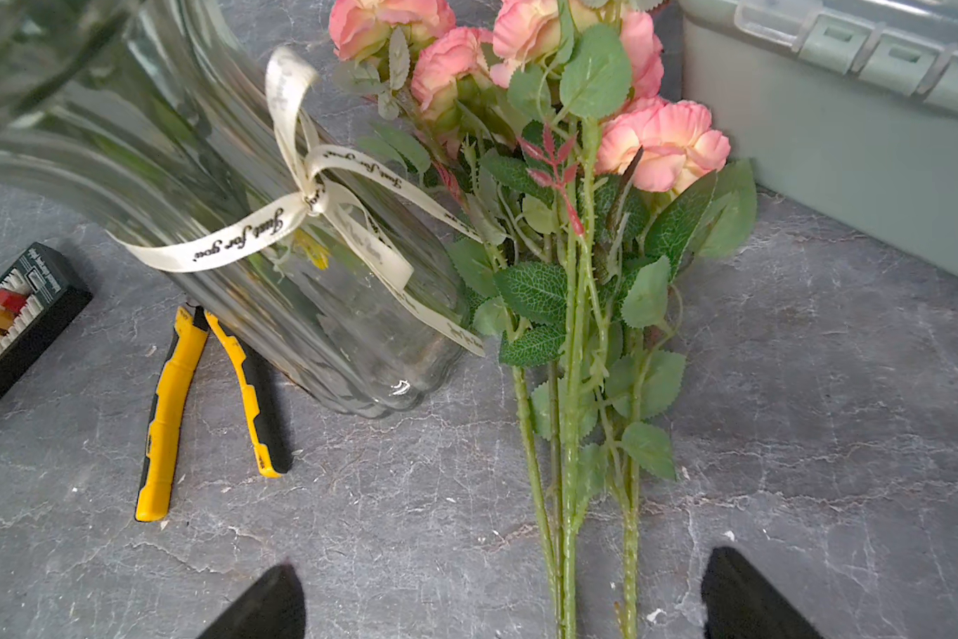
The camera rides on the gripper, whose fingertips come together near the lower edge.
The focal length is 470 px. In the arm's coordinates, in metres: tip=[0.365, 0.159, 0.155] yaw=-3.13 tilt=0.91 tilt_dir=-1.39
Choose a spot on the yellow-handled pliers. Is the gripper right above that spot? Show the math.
Yellow-handled pliers: at (192, 325)
Where the gripper would land: (556, 582)
Gap right in the image ≈ -0.231 m
Gap up in the image ≈ 0.137 m
Image right, in the arm's axes = (cos(yaw), sin(yaw)) = (cos(-3.13), sin(-3.13)) = (-1.000, -0.012)
Image up, in the arm's axes = (-sin(yaw), cos(yaw)) = (0.012, -1.000)
Move = gap right × image right + gap up × image up = -0.231 × (-1.000, -0.012) + 0.137 × (0.012, -1.000) = (0.233, -0.134) m
Goal = tip + move = (0.365, 0.159) + (0.233, -0.134) = (0.598, 0.025) m
Length of the move = √(0.233² + (-0.134)²) = 0.269 m
Lined up (within 0.02 m)? 0.269 ≥ 0.02, so no
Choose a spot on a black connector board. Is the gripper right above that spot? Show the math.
Black connector board: at (10, 325)
Where the gripper would land: (556, 582)
Gap right in the image ≈ -0.394 m
Gap up in the image ≈ 0.152 m
Image right, in the arm's axes = (cos(yaw), sin(yaw)) = (cos(-3.13), sin(-3.13)) = (-1.000, -0.012)
Image up, in the arm's axes = (-sin(yaw), cos(yaw)) = (0.012, -1.000)
Move = gap right × image right + gap up × image up = -0.394 × (-1.000, -0.012) + 0.152 × (0.012, -1.000) = (0.396, -0.147) m
Goal = tip + move = (0.365, 0.159) + (0.396, -0.147) = (0.761, 0.012) m
Length of the move = √(0.396² + (-0.147)²) = 0.422 m
Lined up (within 0.02 m)? 0.422 ≥ 0.02, so no
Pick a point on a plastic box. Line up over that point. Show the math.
Plastic box: at (937, 76)
Where the gripper would land: (556, 582)
Gap right in the image ≈ 0.134 m
Gap up in the image ≈ 0.134 m
Image right, in the arm's axes = (cos(yaw), sin(yaw)) = (cos(-3.13), sin(-3.13)) = (-1.000, -0.012)
Image up, in the arm's axes = (-sin(yaw), cos(yaw)) = (0.012, -1.000)
Move = gap right × image right + gap up × image up = 0.134 × (-1.000, -0.012) + 0.134 × (0.012, -1.000) = (-0.132, -0.136) m
Goal = tip + move = (0.365, 0.159) + (-0.132, -0.136) = (0.233, 0.023) m
Length of the move = √((-0.132)² + (-0.136)²) = 0.190 m
Lined up to begin with (within 0.02 m)? 0.190 ≥ 0.02, so no
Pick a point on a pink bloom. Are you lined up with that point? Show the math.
Pink bloom: at (389, 1)
Where the gripper would land: (556, 582)
Gap right in the image ≈ -0.078 m
Gap up in the image ≈ 0.284 m
Image right, in the arm's axes = (cos(yaw), sin(yaw)) = (cos(-3.13), sin(-3.13)) = (-1.000, -0.012)
Image up, in the arm's axes = (-sin(yaw), cos(yaw)) = (0.012, -1.000)
Move = gap right × image right + gap up × image up = -0.078 × (-1.000, -0.012) + 0.284 × (0.012, -1.000) = (0.081, -0.283) m
Goal = tip + move = (0.365, 0.159) + (0.081, -0.283) = (0.446, -0.124) m
Length of the move = √(0.081² + (-0.283)²) = 0.294 m
Lined up (within 0.02 m)? 0.294 ≥ 0.02, so no
